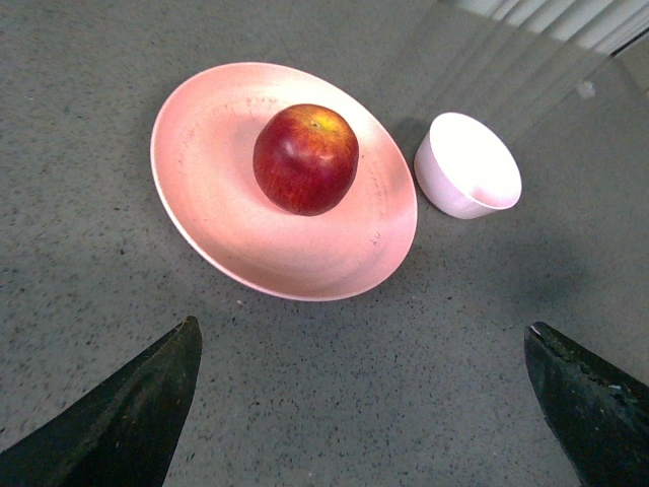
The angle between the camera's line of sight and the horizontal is 52°.
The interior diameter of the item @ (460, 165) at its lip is 4.3 inches.
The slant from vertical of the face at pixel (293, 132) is 59°.
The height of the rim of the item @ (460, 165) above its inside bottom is 1.6 inches.
